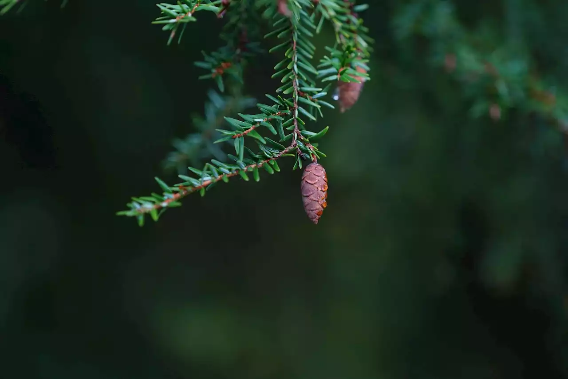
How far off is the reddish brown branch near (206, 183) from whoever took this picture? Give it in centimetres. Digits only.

20.8

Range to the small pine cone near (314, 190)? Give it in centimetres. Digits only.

21.3

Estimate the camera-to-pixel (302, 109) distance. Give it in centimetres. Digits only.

21.7

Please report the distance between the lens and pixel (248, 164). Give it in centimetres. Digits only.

20.9

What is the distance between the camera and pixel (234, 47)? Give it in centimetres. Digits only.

26.7

